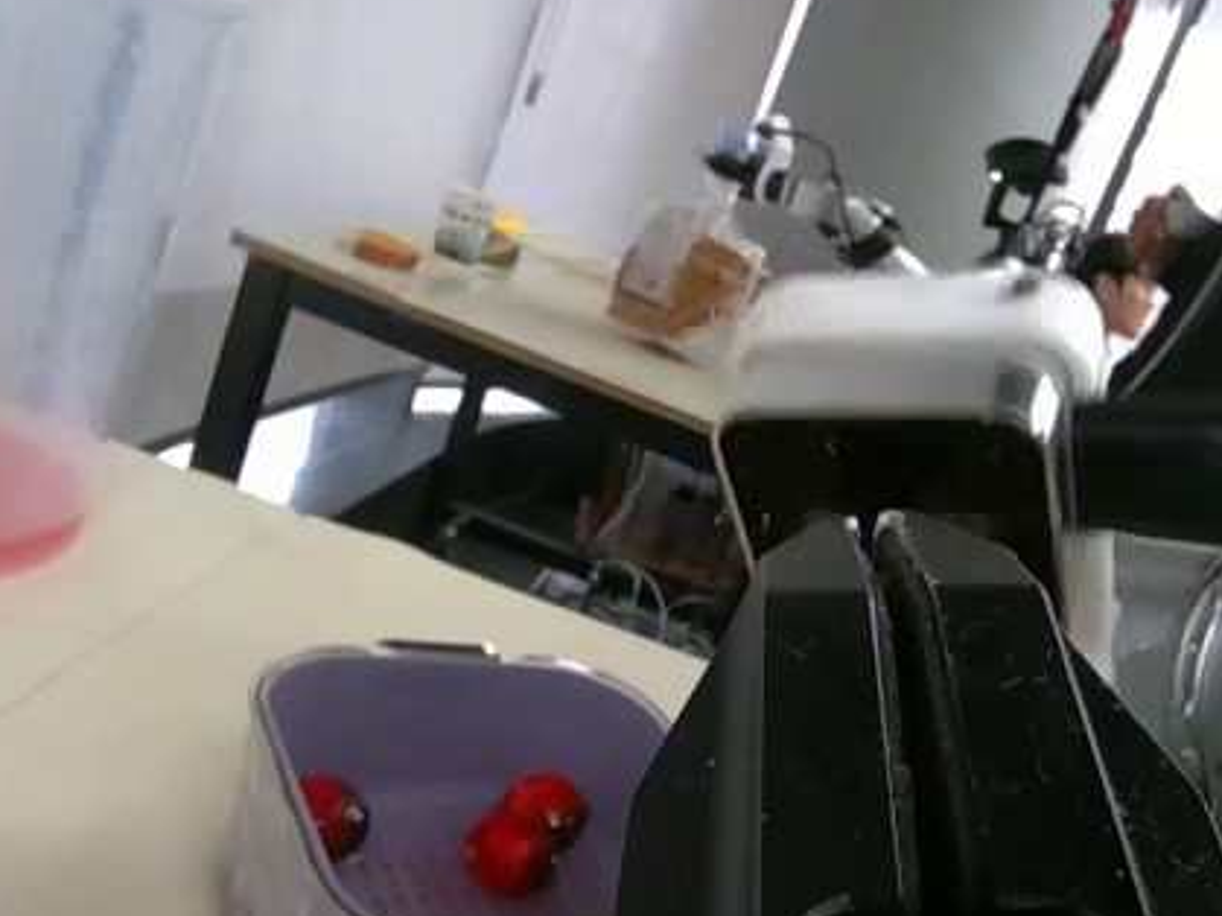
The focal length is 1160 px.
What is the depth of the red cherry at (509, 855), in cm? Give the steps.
True size ≈ 3.1 cm
Endpoints: (469, 840), (553, 873)
Apparent size = √((553 − 469)² + (873 − 840)²) = 90 px
Depth = focal length × true size ÷ apparent size = 1160 × 3.1 ÷ 90 = 40.0 cm
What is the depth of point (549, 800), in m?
0.423
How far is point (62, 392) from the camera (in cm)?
51.1
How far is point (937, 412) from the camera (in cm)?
13.7
